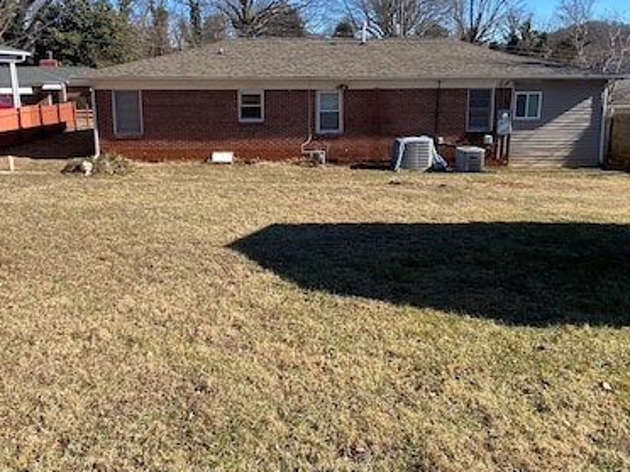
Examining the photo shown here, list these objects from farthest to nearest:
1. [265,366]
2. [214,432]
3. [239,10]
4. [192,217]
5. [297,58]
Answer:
[239,10] → [297,58] → [192,217] → [265,366] → [214,432]

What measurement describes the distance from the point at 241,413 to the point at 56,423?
1036mm

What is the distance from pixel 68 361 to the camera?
165 inches

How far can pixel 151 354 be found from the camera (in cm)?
430

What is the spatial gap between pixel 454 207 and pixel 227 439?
747 centimetres

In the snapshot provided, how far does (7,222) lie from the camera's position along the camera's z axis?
806cm

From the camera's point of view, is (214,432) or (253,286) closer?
(214,432)

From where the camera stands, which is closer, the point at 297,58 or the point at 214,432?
the point at 214,432

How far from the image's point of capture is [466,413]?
11.8 ft

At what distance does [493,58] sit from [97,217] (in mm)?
13806

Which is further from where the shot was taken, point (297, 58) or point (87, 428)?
point (297, 58)

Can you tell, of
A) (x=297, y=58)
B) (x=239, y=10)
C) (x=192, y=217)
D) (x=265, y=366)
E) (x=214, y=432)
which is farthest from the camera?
(x=239, y=10)

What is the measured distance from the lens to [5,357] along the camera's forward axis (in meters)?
4.23

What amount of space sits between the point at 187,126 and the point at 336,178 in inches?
197

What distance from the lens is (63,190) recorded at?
35.3 feet

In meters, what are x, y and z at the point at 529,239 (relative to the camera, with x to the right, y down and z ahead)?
(2.78, 0.03, 7.68)

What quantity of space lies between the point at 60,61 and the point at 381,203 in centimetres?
3659

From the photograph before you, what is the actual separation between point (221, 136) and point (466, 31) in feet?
126

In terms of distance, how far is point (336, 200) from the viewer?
34.4 ft

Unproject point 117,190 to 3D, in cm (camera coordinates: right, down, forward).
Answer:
(-370, -88, 1098)

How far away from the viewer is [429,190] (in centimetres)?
1203

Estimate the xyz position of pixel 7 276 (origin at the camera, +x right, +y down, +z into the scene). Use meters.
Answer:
(-3.06, 0.39, 5.92)

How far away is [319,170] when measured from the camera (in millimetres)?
15267
